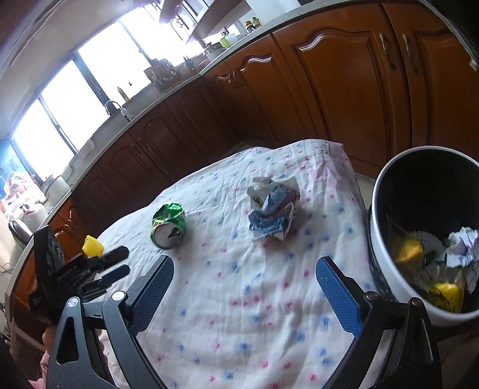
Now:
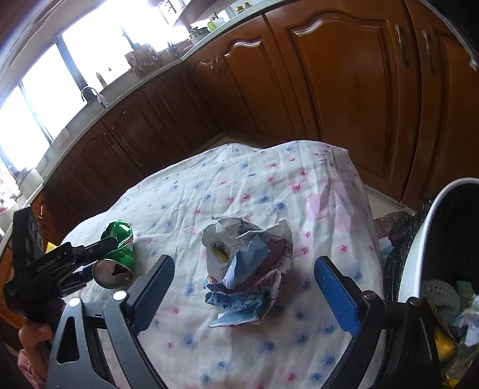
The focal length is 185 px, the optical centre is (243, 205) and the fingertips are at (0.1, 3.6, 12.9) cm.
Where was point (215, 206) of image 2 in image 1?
[249, 184]
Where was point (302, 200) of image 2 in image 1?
[306, 174]
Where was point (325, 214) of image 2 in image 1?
[320, 180]
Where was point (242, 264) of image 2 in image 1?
[271, 200]
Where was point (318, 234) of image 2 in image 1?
[316, 190]
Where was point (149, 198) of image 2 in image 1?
[193, 188]
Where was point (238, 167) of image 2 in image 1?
[263, 159]
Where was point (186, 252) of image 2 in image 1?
[231, 214]
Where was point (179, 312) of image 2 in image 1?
[227, 250]
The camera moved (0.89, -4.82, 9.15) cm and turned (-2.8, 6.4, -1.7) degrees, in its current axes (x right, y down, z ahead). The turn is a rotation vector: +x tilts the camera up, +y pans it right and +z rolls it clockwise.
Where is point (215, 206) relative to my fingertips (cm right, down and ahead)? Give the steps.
Same point in image 1: (249, 184)
Lens distortion: small
With the camera's turn undone = (249, 184) rotated by (2.8, -6.4, 1.7) degrees = (229, 175)
Parallax in y = 175 - 206 = -31 px
Pixels from centre = 175 - 205 = -30 px
Depth = (focal length * move down - pixels from centre * move ahead) / parallax = (185 * (-4.82) - (-30) * 9.15) / (-31) = (-891.7 - (-274.5)) / (-31) = -617.2 / (-31) = 19.9 cm
Right of the camera = (x - centre x) * depth / focal length = (215 - 243) * 19.9 / 185 = -3.0 cm
Down from the camera = (y - centre y) * depth / focal length = (206 - 205) * 19.9 / 185 = 0.1 cm
Offset = (right, down, depth) - fingertips = (-3.0, 0.1, 19.9) - (0.1, 3.6, 12.9) = (-3.1, -3.5, 7.0) cm
Would closing now pinch that exact spot? no
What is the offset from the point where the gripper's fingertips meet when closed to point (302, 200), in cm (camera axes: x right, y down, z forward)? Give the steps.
Same point in image 1: (306, 174)
Lens distortion: small
With the camera's turn undone = (306, 174) rotated by (2.8, -6.4, 1.7) degrees = (285, 167)
Parallax in y = 167 - 200 = -33 px
Pixels from centre = 167 - 205 = -38 px
Depth = (focal length * move down - pixels from centre * move ahead) / parallax = (185 * (-4.82) - (-38) * 9.15) / (-33) = (-891.7 - (-347.7)) / (-33) = -544 / (-33) = 16.5 cm
Right of the camera ≈ 5.5 cm
Down from the camera ≈ -0.5 cm
Offset = (right, down, depth) - fingertips = (5.5, -0.5, 16.5) - (0.1, 3.6, 12.9) = (5.4, -4.1, 3.6) cm
Would closing now pinch that exact spot? no
